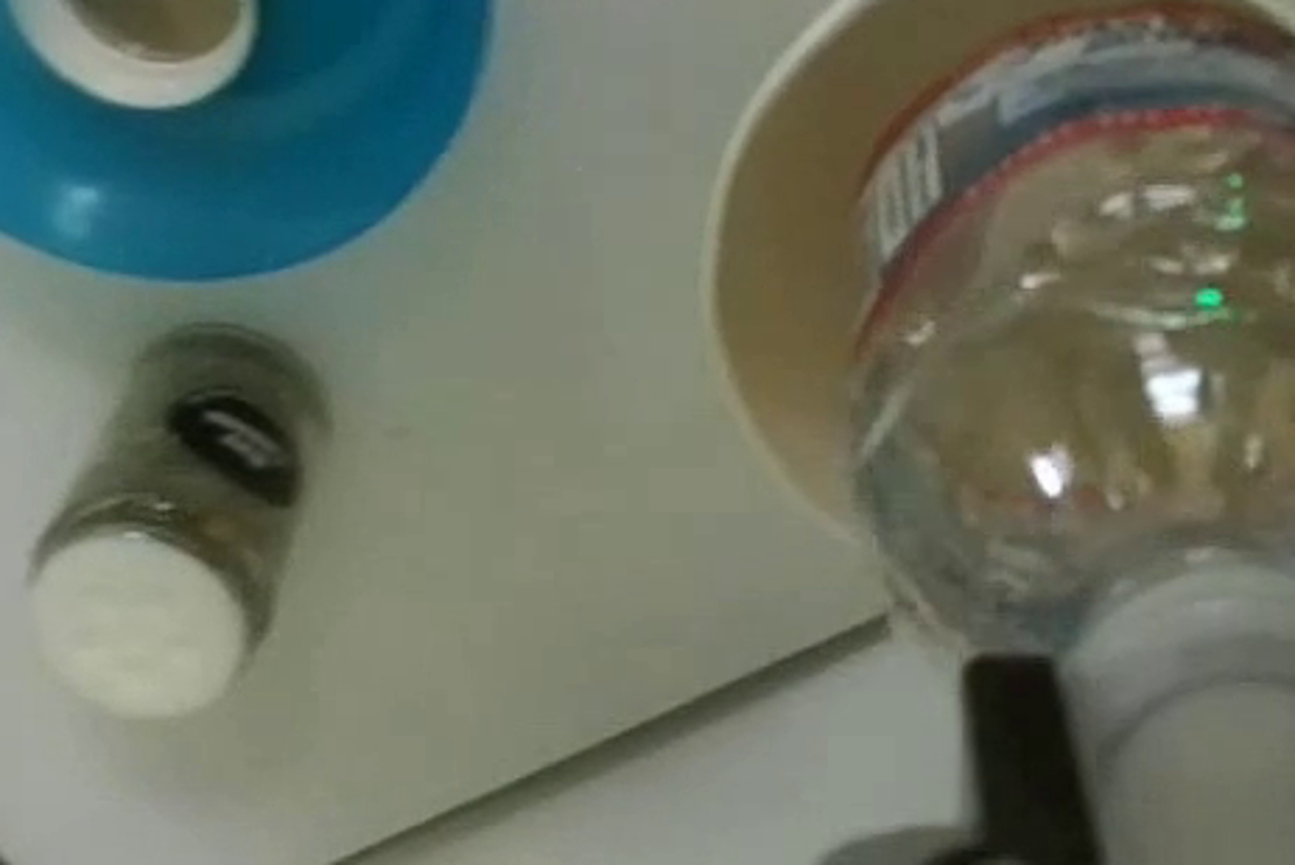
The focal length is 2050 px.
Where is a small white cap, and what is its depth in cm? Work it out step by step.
Pixel: (138, 611)
Opposite edges: (34, 573), (234, 673)
Apparent span = √((234 − 34)² + (673 − 573)²) = 224 px
Real span ≈ 3.9 cm
Distance = focal length × real span / apparent span = 2050 × 3.9 / 224 = 35.7 cm
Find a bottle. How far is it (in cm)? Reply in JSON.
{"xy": [1170, 373], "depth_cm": 18.6}
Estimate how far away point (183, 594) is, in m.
0.372
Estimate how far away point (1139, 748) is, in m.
0.159
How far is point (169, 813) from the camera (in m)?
0.510
